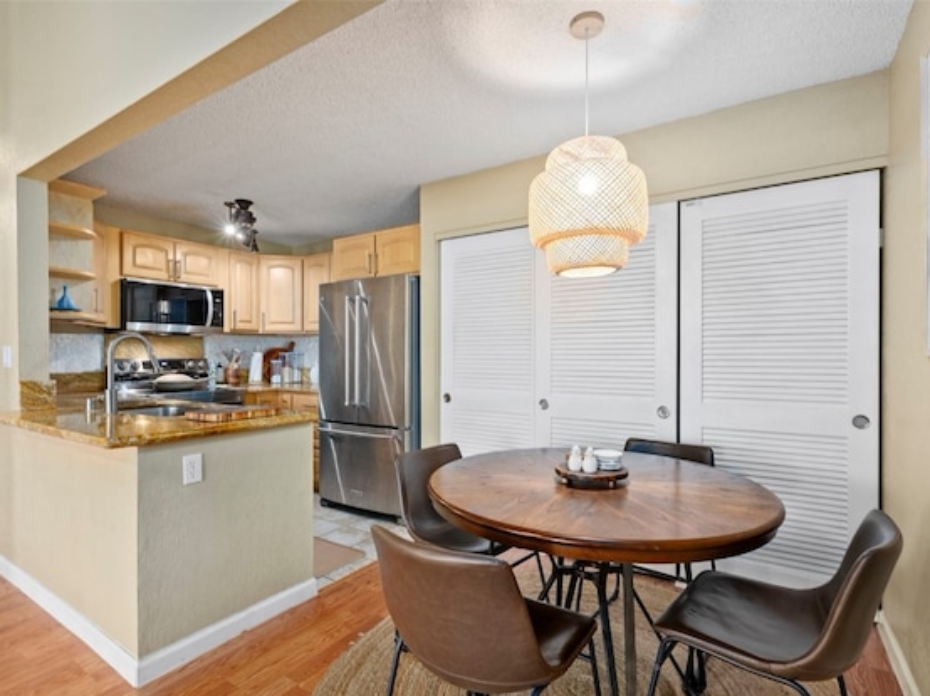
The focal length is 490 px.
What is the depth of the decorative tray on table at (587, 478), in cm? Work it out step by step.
Edge pixels: (555, 473), (628, 476)
True size: about 24.5 cm
Apparent size = sqrt((628 - 555)^2 + (476 - 473)^2) = 73 px
Depth = focal length * true size / apparent size = 490 * 24.5 / 73 = 164.5 cm
